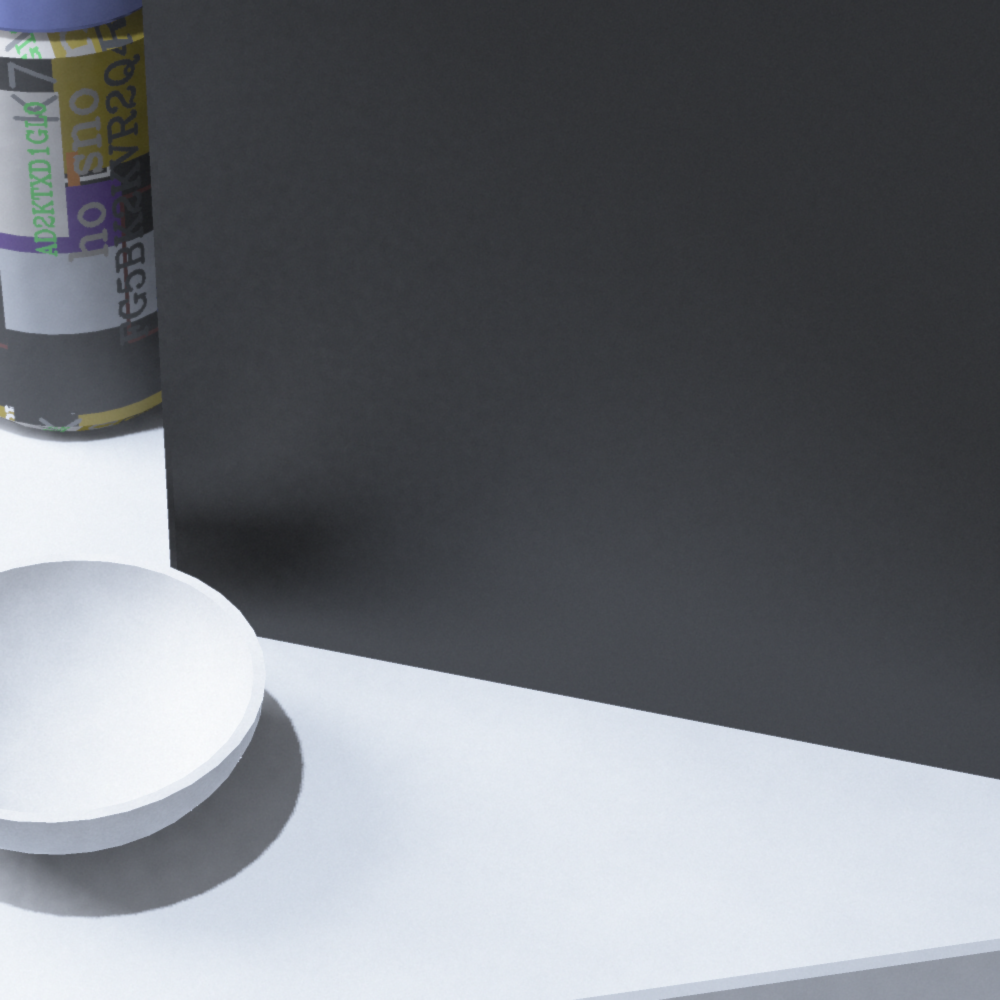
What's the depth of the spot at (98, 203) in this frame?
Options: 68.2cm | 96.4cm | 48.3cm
68.2cm
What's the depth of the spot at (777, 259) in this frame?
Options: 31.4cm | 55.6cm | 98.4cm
55.6cm
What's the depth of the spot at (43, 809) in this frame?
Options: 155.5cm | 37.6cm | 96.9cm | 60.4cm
60.4cm
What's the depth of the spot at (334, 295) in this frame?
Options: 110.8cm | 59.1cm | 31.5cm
59.1cm
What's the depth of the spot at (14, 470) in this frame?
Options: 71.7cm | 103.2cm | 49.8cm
71.7cm
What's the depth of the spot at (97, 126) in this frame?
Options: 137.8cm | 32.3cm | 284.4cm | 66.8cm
66.8cm
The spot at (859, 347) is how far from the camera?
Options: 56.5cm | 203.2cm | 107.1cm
56.5cm
